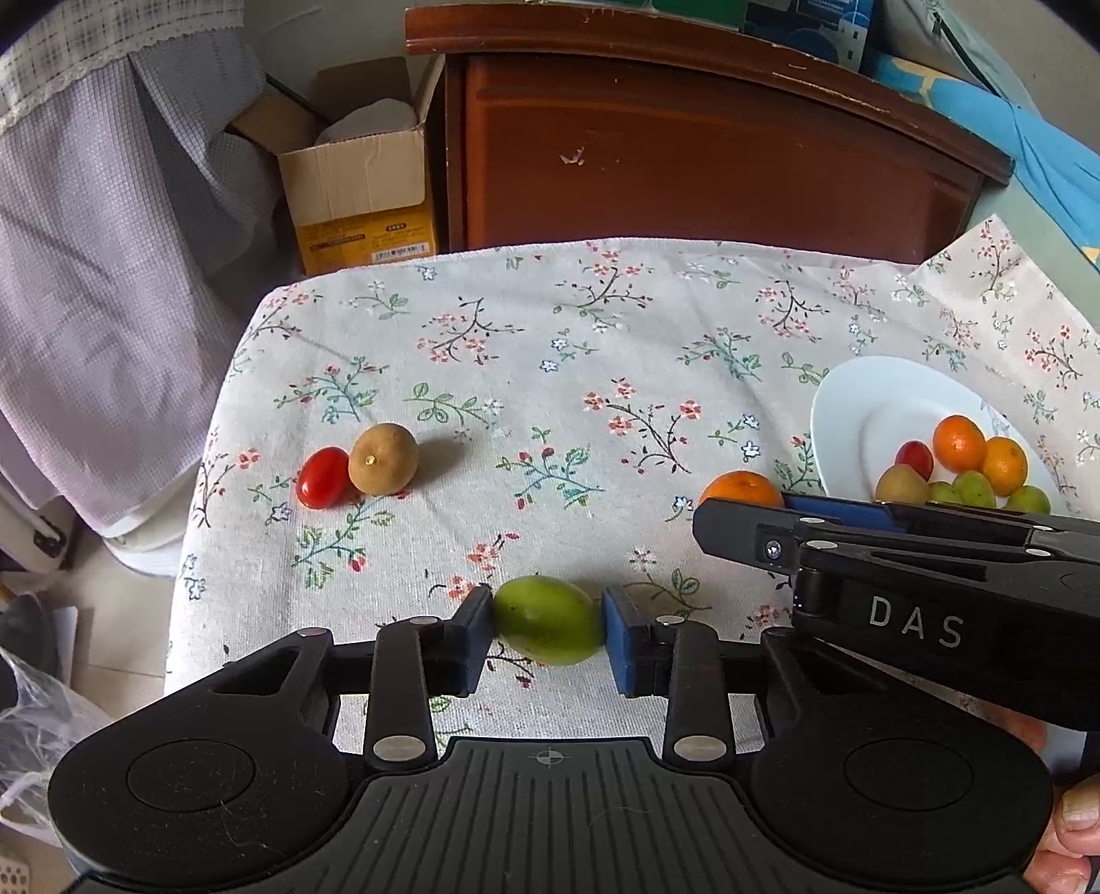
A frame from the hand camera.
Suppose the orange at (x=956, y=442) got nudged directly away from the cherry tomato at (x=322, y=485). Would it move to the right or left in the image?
right
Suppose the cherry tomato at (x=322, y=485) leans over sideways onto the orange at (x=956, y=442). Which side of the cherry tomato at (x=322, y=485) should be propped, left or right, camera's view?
right
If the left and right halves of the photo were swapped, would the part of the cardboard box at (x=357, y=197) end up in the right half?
yes
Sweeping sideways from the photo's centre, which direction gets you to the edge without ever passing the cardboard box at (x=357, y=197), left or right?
right
